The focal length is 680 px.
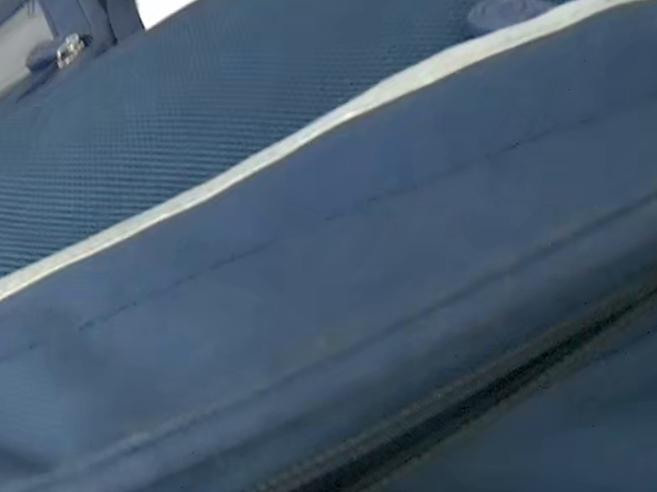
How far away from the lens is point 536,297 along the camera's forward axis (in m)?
0.113

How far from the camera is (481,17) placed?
6.74 inches

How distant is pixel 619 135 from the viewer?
0.415 ft

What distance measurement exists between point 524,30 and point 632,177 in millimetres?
40

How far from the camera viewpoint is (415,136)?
0.442 ft

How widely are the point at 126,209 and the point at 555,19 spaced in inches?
3.91

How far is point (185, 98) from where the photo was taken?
7.13 inches

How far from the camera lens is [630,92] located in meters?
0.132

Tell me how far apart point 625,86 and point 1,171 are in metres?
0.147

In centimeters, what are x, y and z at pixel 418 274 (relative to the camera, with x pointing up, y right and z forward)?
(-0.4, 1.3, 11.6)

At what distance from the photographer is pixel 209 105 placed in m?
0.178

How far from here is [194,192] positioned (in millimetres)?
138

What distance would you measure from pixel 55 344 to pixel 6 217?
6.5 cm

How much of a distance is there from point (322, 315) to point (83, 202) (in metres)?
0.082

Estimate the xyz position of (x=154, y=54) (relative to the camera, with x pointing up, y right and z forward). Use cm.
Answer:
(5.4, -5.3, 19.4)

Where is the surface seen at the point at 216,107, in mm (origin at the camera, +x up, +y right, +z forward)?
(34, -31, 177)

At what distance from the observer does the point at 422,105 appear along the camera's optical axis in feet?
0.452

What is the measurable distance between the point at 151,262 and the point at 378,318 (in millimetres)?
44
